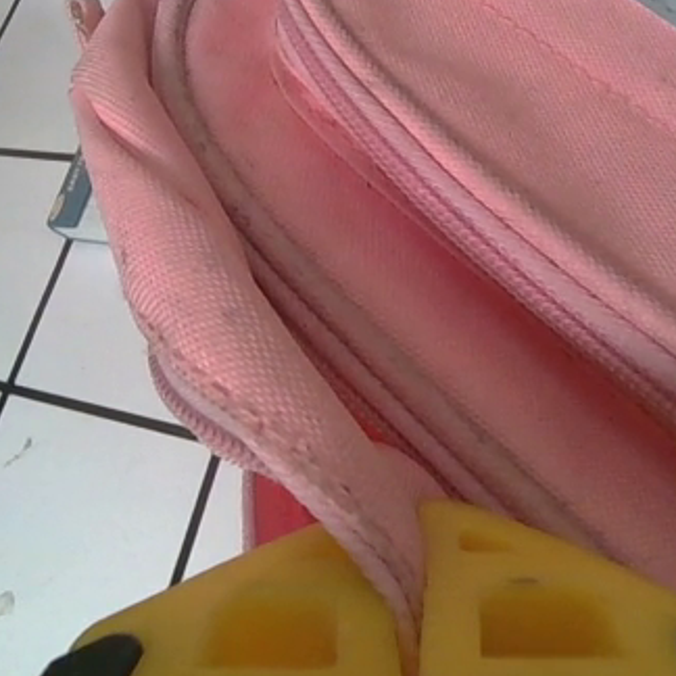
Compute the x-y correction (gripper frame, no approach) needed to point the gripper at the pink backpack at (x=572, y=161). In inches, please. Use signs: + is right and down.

[1.0, -1.0]

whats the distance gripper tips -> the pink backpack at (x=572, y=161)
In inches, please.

2.6

